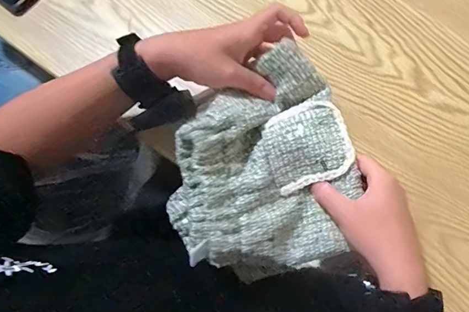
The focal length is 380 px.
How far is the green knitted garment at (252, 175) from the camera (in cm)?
39.1
